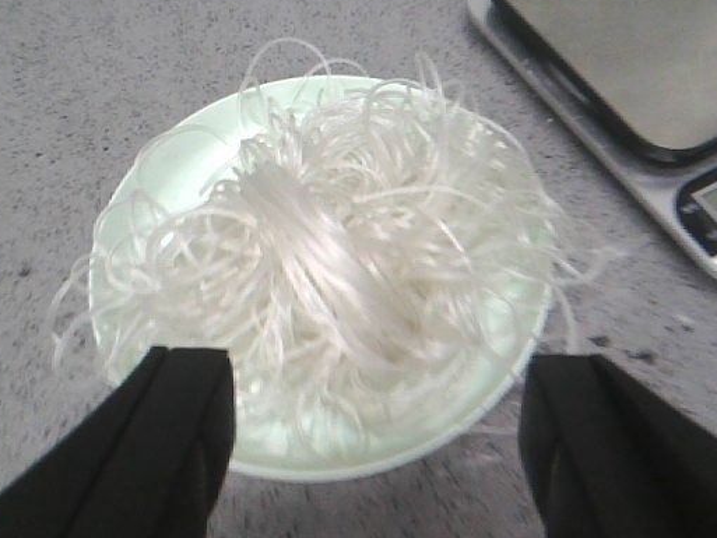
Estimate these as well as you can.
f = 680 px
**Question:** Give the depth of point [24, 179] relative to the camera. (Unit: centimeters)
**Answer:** approx. 32.6 cm

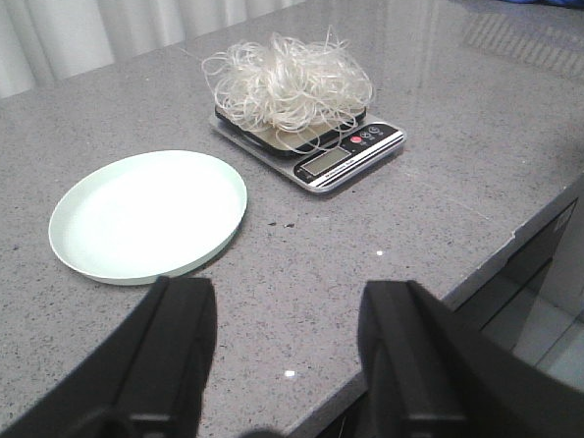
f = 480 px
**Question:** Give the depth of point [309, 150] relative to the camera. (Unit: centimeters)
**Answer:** approx. 50.8 cm

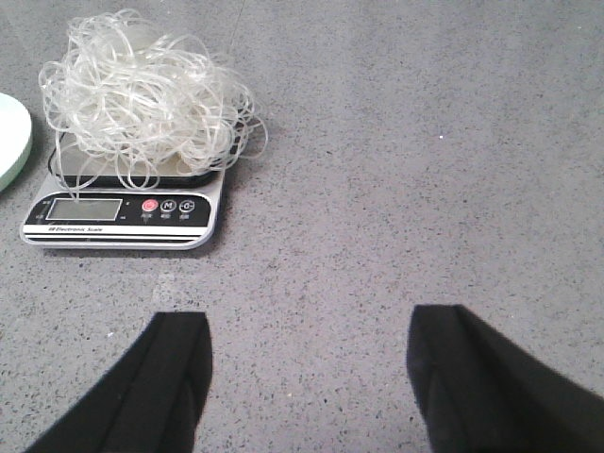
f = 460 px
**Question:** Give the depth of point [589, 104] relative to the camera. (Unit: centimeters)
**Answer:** approx. 46.8 cm

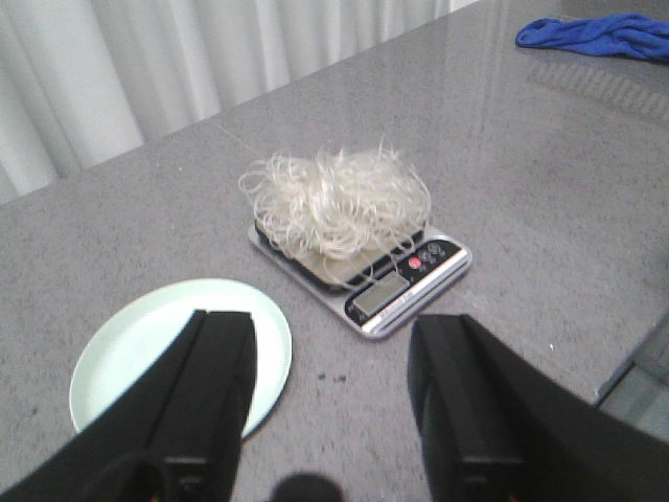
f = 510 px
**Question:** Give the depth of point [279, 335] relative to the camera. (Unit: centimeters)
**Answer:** approx. 45.4 cm

